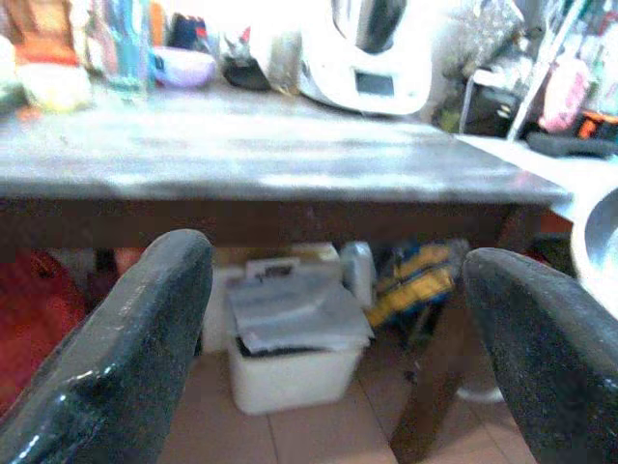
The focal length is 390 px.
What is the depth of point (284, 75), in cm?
96.6
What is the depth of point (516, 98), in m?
0.886
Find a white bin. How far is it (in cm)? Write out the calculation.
Position in the image: (271, 384)
Opposite edges: (232, 375), (348, 384)
Size in the image = sqrt((348 - 232)**2 + (384 - 375)**2) = 116 px
Actual size ~ 28.9 cm
Distance from the camera = focal length * actual size / size in the image = 390 * 28.9 / 116 = 97.2 cm
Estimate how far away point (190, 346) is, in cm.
8.5
